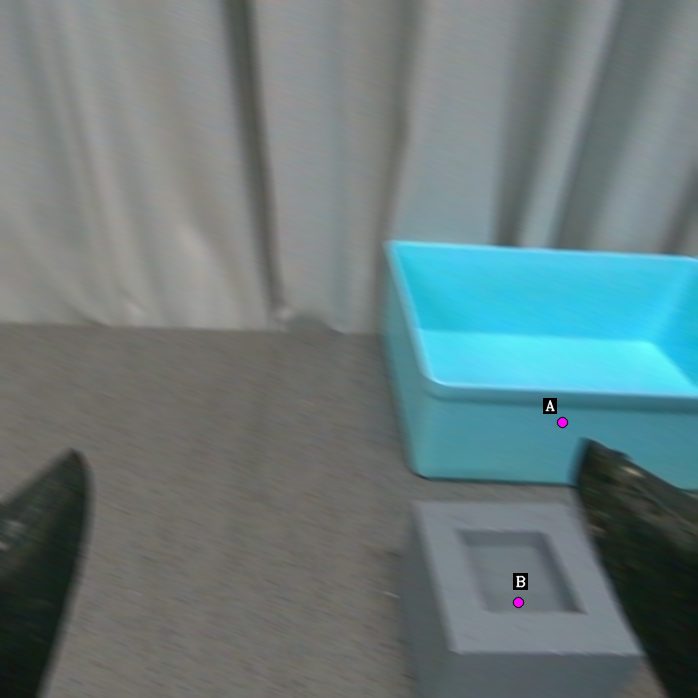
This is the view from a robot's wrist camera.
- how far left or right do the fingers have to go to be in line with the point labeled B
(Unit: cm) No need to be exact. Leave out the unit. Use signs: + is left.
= -12
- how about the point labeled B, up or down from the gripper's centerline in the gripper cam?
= down
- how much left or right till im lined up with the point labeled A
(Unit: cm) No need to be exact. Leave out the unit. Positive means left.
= -20
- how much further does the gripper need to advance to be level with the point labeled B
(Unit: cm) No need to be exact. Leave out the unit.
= 12
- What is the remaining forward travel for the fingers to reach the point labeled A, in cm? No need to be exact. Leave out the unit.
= 26
